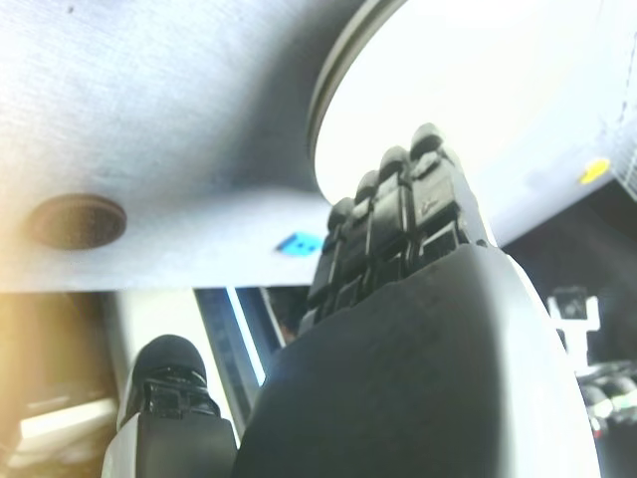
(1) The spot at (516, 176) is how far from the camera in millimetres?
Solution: ~454 mm.
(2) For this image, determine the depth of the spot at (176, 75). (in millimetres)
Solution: ~143 mm.
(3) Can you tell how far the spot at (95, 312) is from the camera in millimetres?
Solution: ~629 mm.
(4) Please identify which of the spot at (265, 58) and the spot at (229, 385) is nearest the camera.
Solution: The spot at (265, 58).
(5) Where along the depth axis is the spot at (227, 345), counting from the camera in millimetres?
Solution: ~548 mm.
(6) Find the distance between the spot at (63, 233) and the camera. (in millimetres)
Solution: ~183 mm.
